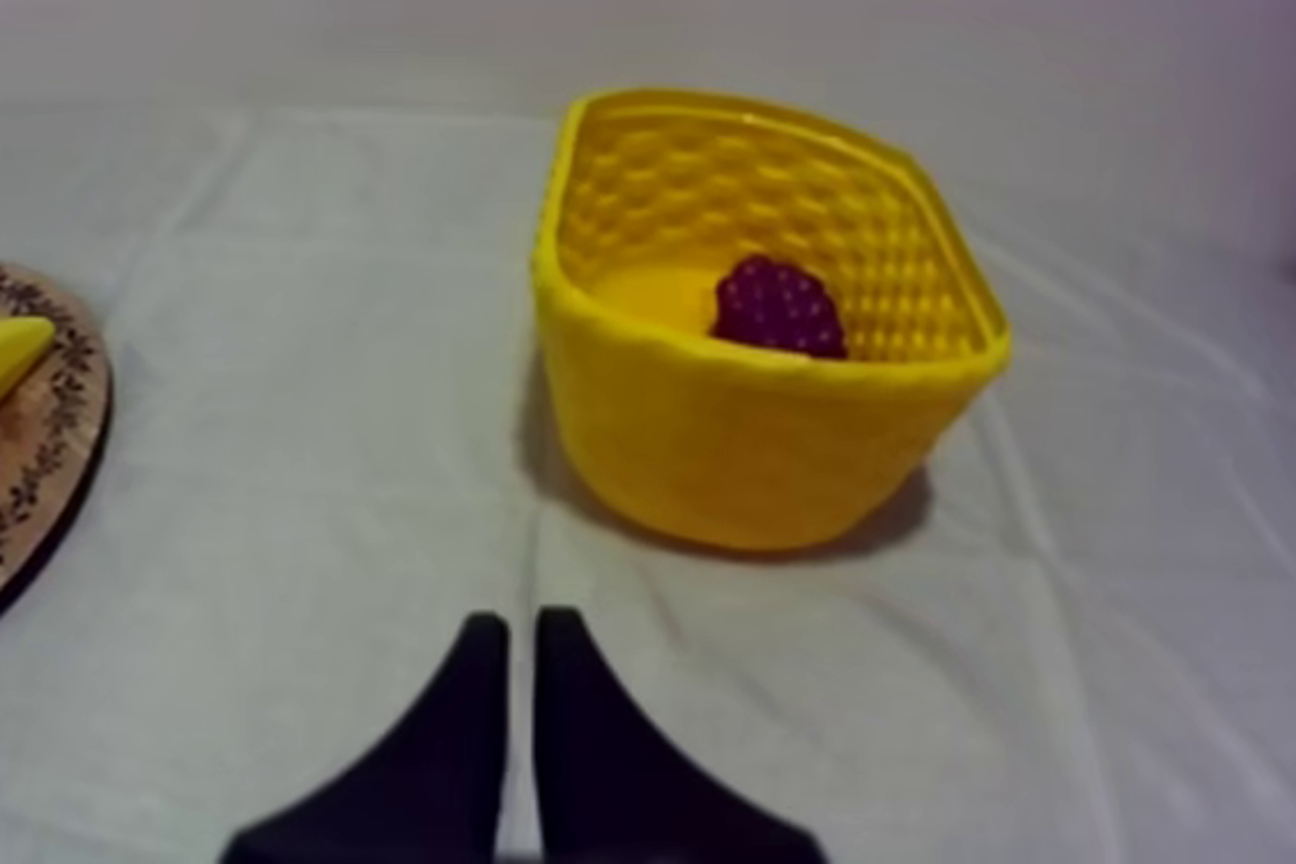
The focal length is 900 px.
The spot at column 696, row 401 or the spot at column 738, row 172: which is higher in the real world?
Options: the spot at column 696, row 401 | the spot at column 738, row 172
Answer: the spot at column 696, row 401
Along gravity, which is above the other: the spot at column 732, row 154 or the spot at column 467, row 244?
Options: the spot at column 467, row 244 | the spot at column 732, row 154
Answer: the spot at column 732, row 154
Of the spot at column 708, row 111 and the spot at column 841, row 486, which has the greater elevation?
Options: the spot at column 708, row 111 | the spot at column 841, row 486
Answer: the spot at column 708, row 111
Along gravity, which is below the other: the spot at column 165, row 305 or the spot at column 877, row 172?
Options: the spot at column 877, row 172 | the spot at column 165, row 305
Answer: the spot at column 165, row 305
